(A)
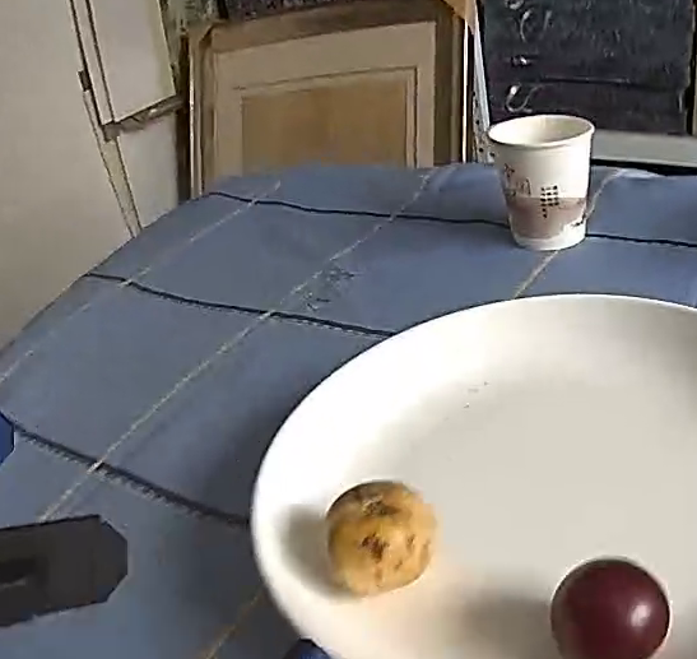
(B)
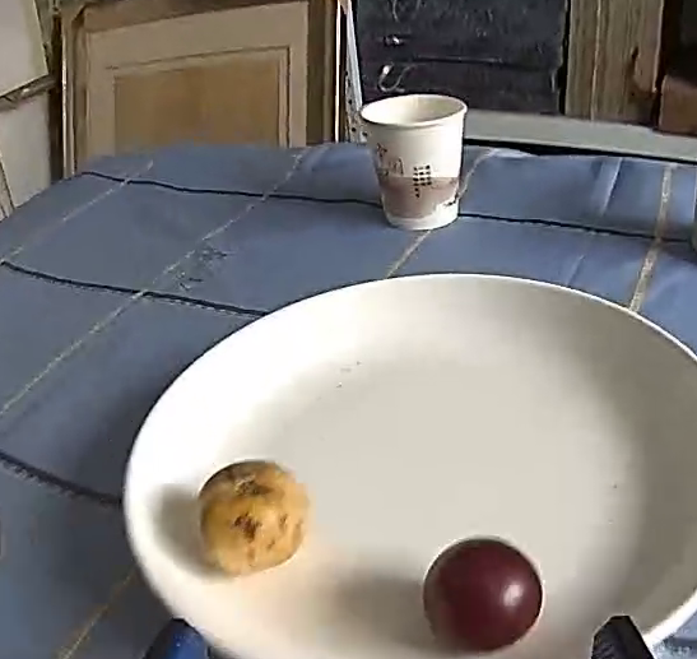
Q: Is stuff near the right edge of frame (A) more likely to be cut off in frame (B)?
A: No
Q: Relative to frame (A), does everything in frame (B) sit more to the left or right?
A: Left
